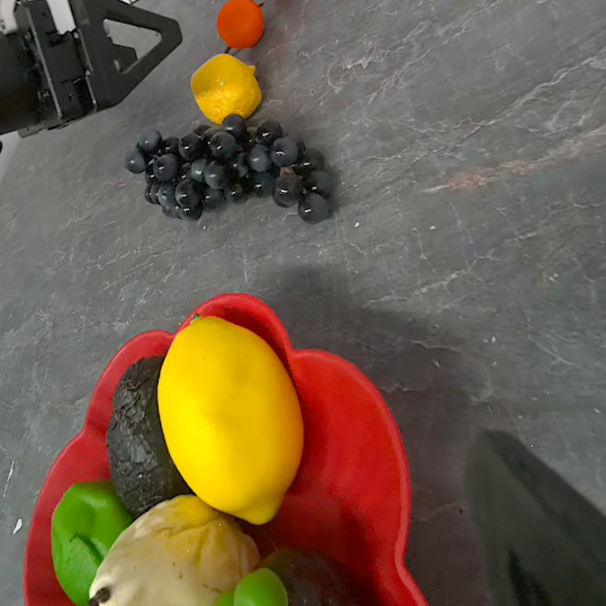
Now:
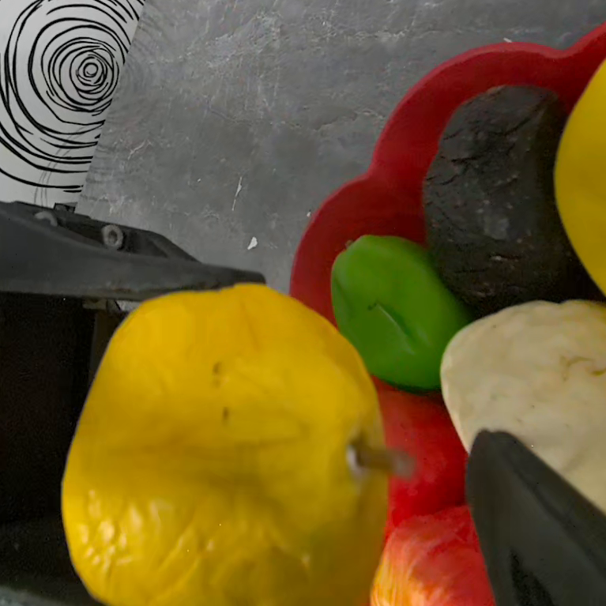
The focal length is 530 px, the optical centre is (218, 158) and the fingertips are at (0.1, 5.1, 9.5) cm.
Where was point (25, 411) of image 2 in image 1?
out of view
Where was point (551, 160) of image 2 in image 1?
[156, 401]
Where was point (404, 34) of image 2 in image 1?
[128, 323]
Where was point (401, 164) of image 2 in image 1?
[102, 423]
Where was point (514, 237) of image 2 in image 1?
[146, 458]
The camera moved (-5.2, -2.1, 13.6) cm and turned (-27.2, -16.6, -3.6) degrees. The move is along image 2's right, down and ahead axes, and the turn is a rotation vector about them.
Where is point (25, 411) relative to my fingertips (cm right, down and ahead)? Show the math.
Match in image 1: out of view, so can't triangulate
Depth ≈ 14.6 cm
Right of the camera ≈ -5.3 cm
Down from the camera ≈ 6.5 cm
From the fingertips = (right, down, depth) - fingertips = (-5.3, 6.5, 14.6) - (0.1, 5.1, 9.5) = (-5.4, 1.4, 5.1) cm
Between the fingers? no
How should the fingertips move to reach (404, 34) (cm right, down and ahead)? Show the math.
Match in image 1: (128, 323)
Lens distortion: small
With the camera's turn undone = (128, 323) rotated by (27.2, 16.6, 3.6) degrees = (284, 63)
Disparity in x = 284 - 404 = -120 px
Pixels from centre = 284 - 218 = 66 px
Depth = (focal length · move right - pixels from centre · move ahead) / disparity = (530 · (-5.2) - 66 · 13.6) / (-120) = (-2756 - 897.6) / (-120) = -3653.6 / (-120) = 30.4 cm
Right of the camera ≈ 10.7 cm
Down from the camera ≈ -6.7 cm
From the fingertips = (right, down, depth) - fingertips = (10.7, -6.7, 30.4) - (0.1, 5.1, 9.5) = (10.6, -11.8, 20.9) cm
Between the fingers? no
